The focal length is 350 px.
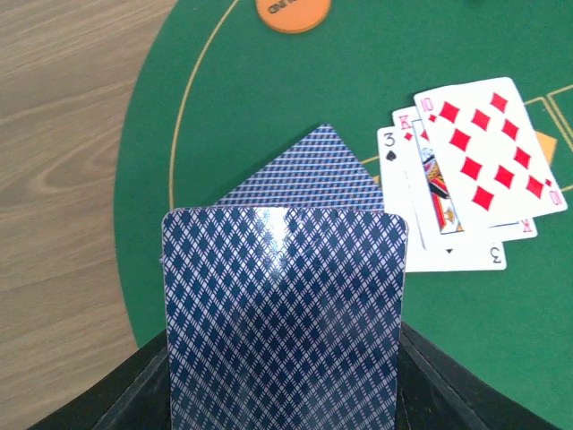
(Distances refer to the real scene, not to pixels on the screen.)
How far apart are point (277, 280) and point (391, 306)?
27 millimetres

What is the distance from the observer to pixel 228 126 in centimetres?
21.7

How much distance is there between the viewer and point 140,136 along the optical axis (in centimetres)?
22.1

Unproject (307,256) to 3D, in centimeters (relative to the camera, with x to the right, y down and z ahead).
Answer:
(0.5, 0.8, 7.7)

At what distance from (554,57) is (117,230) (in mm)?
281

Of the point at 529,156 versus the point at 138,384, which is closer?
the point at 138,384

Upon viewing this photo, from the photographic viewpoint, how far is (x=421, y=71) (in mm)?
214

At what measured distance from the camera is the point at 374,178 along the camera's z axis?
0.662 feet

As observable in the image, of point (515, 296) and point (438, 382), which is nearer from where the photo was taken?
point (438, 382)

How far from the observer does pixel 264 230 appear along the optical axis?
0.076 m

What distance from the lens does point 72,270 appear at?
0.682 ft

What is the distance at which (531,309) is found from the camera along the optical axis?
0.593 feet

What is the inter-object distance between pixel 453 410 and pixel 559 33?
0.820 feet

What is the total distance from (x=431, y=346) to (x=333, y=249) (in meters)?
0.032

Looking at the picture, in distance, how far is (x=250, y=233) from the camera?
0.250 feet

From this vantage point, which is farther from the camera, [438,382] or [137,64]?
[137,64]

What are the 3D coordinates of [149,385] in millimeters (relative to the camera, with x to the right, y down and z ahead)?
(-26, 32, 68)

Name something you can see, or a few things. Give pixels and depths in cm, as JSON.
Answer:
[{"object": "face-down card", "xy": [285, 322], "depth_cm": 7.9}]
